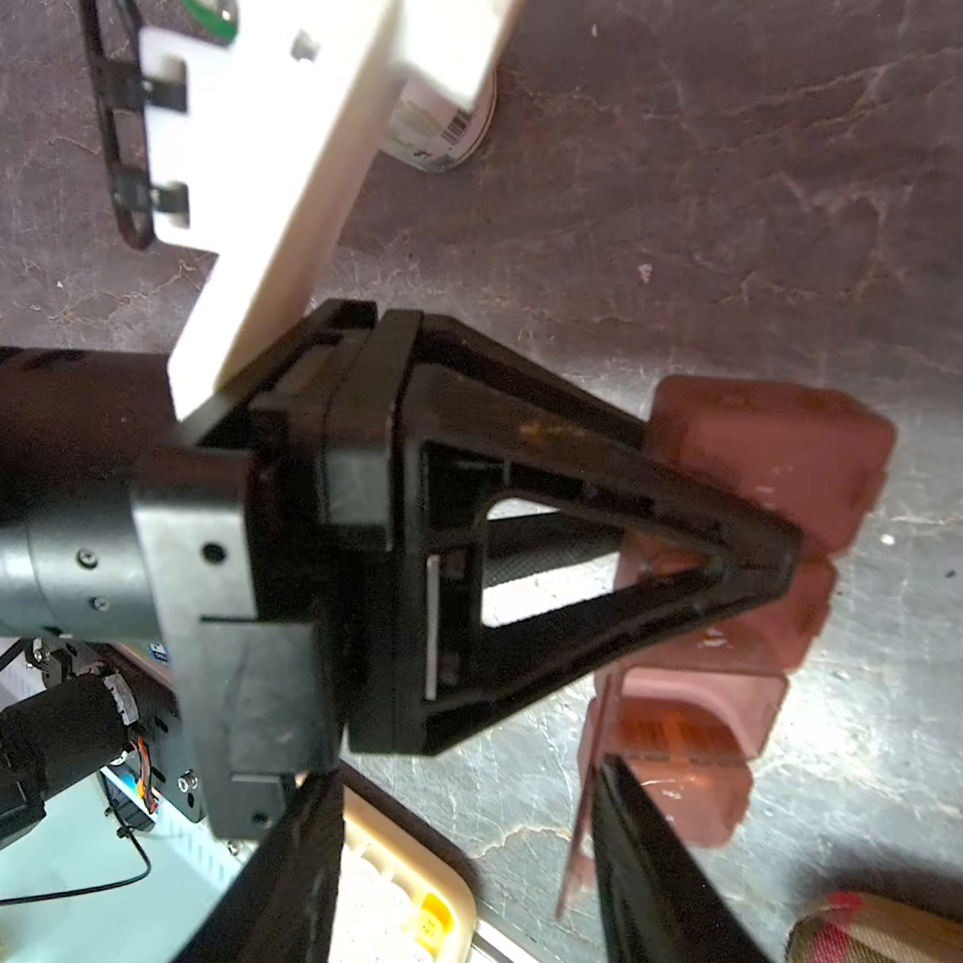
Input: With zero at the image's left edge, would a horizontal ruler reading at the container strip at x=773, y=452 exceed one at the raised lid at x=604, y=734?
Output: Yes
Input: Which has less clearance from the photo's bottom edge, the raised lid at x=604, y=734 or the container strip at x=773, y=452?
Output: The raised lid
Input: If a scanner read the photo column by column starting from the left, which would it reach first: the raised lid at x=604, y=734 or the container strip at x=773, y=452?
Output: The raised lid
